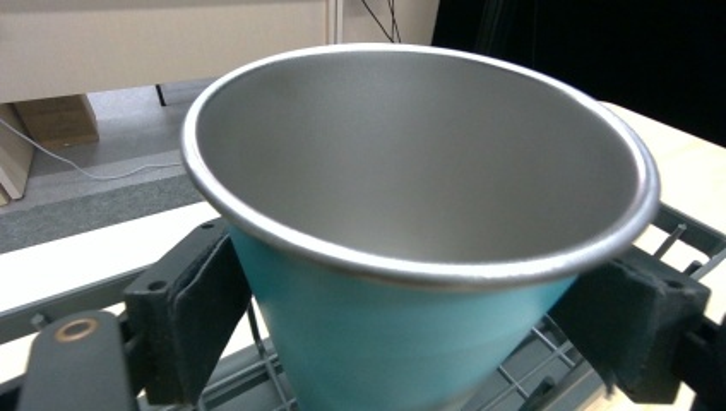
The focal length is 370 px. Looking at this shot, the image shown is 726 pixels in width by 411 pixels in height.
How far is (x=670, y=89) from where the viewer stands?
894 millimetres

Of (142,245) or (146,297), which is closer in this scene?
(146,297)

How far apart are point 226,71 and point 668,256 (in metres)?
1.528

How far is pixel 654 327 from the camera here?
64mm

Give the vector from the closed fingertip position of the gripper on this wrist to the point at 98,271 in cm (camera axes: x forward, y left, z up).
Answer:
(12.8, 18.3, -3.5)

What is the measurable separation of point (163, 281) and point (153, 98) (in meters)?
2.327

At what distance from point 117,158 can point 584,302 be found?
183.4cm

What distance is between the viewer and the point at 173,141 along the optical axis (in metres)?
1.681

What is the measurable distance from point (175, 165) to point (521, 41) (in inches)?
55.03

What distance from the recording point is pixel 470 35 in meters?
1.340

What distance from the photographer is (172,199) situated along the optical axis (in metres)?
1.360

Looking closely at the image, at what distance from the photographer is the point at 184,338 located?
0.067m

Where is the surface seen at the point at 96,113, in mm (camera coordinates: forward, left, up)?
(1842, 1332, 460)

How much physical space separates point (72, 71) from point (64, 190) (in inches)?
17.10

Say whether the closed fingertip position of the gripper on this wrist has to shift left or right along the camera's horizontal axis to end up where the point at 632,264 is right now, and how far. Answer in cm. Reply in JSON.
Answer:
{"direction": "right", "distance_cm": 4.1}

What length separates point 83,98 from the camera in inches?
60.32

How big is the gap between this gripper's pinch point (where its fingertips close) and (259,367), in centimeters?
8.9

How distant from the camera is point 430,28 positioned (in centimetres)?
174.0

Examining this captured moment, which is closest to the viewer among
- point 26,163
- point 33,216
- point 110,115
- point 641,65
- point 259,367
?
point 259,367

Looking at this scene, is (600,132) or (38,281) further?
(38,281)

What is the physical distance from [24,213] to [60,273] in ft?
4.589

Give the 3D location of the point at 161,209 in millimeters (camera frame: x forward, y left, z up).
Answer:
(1315, 716, -14)

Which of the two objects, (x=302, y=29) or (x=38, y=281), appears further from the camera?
(x=302, y=29)

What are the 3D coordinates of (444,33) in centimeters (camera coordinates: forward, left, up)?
(134.8, -29.5, 62.8)

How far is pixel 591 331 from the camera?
3.05 inches

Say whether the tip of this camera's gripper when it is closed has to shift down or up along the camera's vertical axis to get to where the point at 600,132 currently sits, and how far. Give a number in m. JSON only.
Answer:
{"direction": "up", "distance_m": 0.021}

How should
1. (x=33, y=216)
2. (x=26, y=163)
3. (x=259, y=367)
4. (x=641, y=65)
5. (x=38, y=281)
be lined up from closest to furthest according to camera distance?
1. (x=259, y=367)
2. (x=38, y=281)
3. (x=641, y=65)
4. (x=33, y=216)
5. (x=26, y=163)
